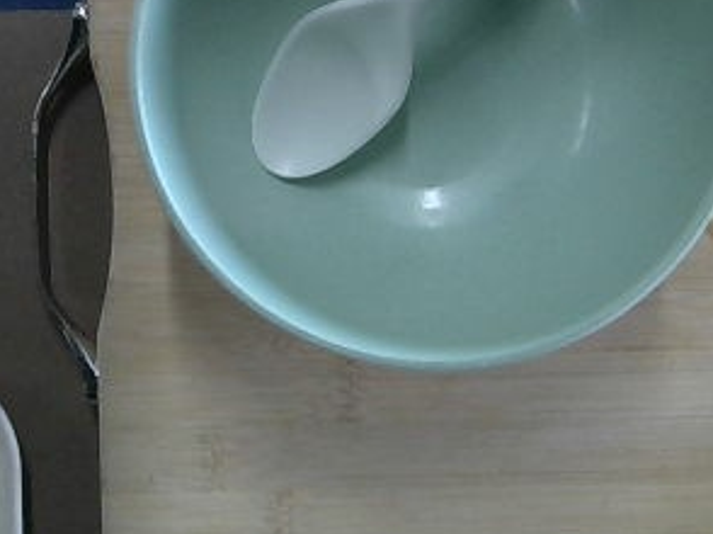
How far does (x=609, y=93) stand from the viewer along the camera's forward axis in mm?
281

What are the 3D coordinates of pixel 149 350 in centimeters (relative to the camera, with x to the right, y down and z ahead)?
(-5.9, 2.4, 32.1)

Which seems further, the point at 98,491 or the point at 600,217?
the point at 98,491

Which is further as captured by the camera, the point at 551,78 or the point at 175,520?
the point at 175,520

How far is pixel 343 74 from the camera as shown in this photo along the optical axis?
0.283 metres

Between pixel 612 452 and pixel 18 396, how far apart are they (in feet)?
0.572

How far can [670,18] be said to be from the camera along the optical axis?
10.44 inches

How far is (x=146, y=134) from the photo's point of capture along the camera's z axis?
0.814 ft

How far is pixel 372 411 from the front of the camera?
1.071 ft

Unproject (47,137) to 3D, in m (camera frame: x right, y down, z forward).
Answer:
(-0.092, -0.039, 0.327)

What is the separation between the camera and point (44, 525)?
0.337 metres

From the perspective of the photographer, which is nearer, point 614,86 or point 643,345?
point 614,86

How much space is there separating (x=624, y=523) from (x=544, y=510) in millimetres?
23

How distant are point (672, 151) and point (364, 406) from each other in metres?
0.115

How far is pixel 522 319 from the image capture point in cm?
26.3

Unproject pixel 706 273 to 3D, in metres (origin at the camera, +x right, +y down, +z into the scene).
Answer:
(0.099, 0.001, 0.331)

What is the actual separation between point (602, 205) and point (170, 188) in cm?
10.4

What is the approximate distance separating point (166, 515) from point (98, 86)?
0.125 meters

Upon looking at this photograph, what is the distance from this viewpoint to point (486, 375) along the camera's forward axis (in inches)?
12.94

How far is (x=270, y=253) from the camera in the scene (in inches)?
10.81

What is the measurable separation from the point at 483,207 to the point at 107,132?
11.4cm
